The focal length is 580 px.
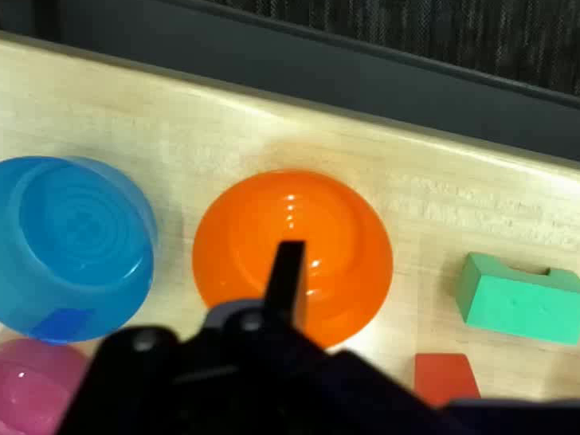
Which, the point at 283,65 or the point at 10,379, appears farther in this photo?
the point at 283,65

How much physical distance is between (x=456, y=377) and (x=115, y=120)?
0.280 m

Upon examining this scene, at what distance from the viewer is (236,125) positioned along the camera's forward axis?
14.92 inches

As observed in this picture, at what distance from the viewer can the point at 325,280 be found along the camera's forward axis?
0.399m

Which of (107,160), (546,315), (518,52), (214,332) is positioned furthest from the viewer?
(518,52)

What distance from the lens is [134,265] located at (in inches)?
16.20

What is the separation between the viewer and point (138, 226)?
402mm

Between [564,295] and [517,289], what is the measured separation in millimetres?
30

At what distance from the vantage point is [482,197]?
37.0 cm

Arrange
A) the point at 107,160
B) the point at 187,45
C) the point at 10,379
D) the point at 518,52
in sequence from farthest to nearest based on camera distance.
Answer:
the point at 187,45 → the point at 518,52 → the point at 10,379 → the point at 107,160

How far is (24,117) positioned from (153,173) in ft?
0.285

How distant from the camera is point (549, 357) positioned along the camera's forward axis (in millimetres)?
404

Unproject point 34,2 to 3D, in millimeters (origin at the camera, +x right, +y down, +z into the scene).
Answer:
(-598, -510, 1452)

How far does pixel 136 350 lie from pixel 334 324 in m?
0.297

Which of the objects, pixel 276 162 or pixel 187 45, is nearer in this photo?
pixel 276 162

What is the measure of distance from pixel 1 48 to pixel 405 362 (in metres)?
0.336

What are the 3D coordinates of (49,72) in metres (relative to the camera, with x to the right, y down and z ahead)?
(-0.149, -0.091, 0.384)

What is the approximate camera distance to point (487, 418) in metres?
0.089

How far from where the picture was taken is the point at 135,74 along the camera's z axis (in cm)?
37.7

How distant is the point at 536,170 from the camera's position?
1.187ft

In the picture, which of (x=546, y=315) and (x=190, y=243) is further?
(x=190, y=243)

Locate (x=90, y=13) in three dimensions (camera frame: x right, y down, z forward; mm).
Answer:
(-468, -485, 1442)

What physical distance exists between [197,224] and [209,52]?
110.0 cm
